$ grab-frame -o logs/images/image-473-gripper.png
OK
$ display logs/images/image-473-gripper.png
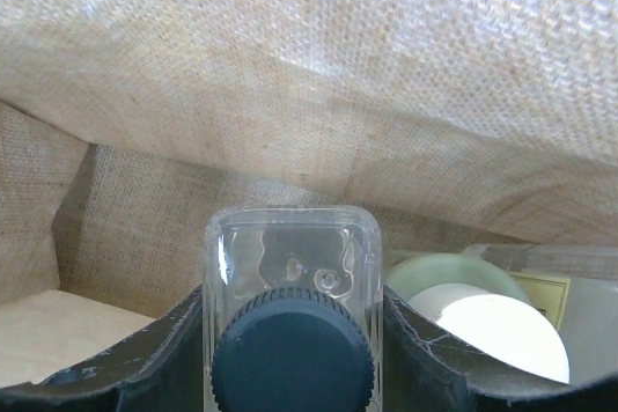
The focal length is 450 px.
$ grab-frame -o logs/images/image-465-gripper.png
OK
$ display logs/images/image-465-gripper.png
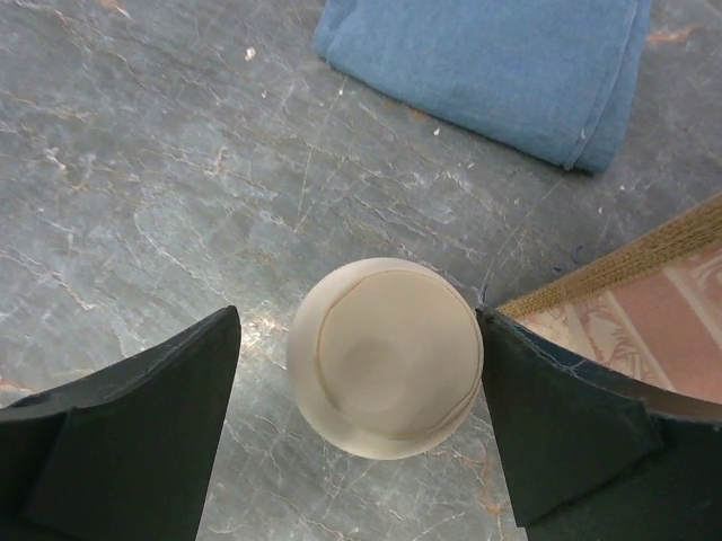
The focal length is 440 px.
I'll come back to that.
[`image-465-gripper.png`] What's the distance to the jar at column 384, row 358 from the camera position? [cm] About 12.0 centimetres.
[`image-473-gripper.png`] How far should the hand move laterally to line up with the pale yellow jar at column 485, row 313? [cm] Right by 6.0 centimetres.
